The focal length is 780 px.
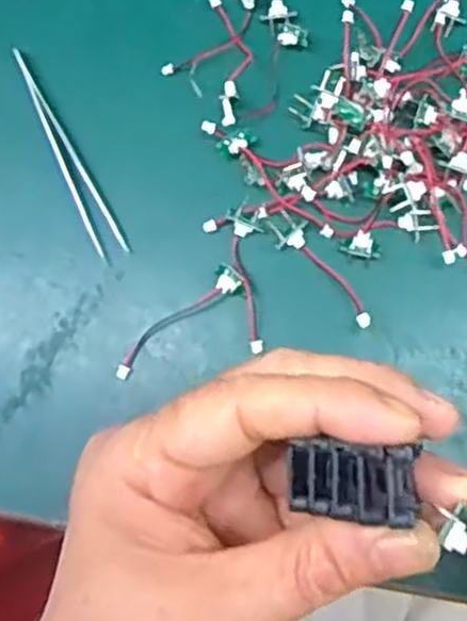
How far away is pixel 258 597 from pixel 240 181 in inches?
6.59

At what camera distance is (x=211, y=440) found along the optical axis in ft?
0.704

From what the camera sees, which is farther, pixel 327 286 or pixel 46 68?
pixel 46 68

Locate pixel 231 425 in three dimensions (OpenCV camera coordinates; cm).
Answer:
(0.0, 2.9, 21.3)

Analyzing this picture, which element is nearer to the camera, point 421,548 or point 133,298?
point 421,548

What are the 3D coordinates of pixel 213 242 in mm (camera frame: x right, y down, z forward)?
(-8, -29, 327)

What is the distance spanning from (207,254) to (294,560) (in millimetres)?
145

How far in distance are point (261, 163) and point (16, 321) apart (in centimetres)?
11.8

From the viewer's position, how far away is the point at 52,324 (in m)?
0.334

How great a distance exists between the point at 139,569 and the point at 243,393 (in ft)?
0.170

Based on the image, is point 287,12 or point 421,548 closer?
point 421,548

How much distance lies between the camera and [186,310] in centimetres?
32.5

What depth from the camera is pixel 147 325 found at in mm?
326

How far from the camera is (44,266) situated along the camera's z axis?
34.0 centimetres

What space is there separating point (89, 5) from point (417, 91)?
15.9cm

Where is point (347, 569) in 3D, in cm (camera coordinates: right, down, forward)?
(3.0, 6.5, 21.1)

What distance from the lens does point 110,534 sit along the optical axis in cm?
22.2

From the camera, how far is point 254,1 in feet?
1.111

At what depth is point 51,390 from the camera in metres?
0.332

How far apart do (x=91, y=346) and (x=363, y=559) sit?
0.523ft

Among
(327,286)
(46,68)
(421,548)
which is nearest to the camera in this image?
(421,548)

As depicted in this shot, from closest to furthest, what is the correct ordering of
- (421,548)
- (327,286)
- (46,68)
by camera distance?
1. (421,548)
2. (327,286)
3. (46,68)

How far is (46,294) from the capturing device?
338 mm
